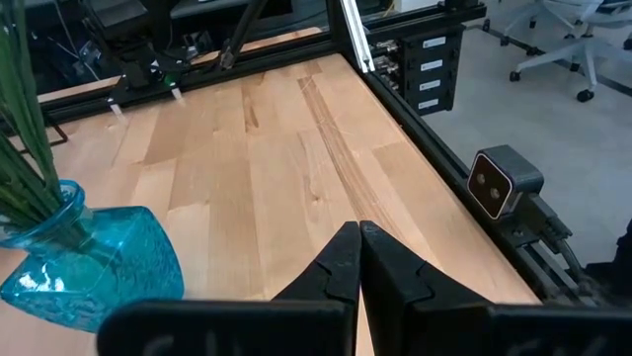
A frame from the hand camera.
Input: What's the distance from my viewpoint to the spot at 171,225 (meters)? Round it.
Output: I'd say 0.33 meters.
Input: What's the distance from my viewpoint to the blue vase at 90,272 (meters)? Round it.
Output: I'd say 0.18 meters.
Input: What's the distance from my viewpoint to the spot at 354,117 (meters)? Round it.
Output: I'd say 0.43 meters.
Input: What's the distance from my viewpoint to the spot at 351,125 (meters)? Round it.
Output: I'd say 0.41 meters.
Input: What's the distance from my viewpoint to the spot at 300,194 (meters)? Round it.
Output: I'd say 0.33 meters.
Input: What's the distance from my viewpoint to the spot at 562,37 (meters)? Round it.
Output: I'd say 2.19 meters.
